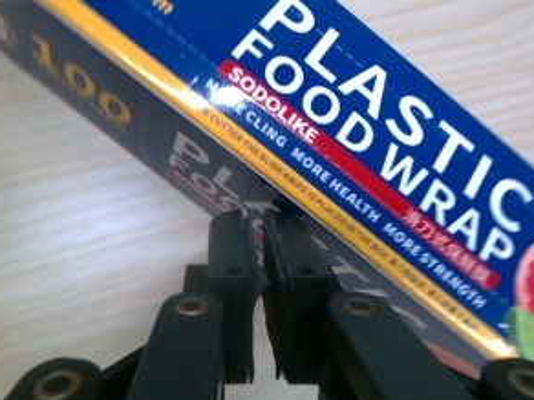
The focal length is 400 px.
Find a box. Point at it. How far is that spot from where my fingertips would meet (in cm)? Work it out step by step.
Where the fingertips would meet: pixel (251, 242), depth ≈ 11.2 cm
Box: pixel (273, 108), depth ≈ 8.0 cm
Forward = object depth − fingertip depth = 8.0 − 11.2 = -3.2 cm
Right of the fingertips ≈ 0.1 cm
Down from the fingertips ≈ -2.9 cm
Straight-line distance = √(forward² + right² + down²) = √((-3.2)² + 0.1² + (-2.9)²) = 4.3 cm
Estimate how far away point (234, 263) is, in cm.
7.3
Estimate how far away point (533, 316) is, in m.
0.09
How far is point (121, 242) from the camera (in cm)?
13.0
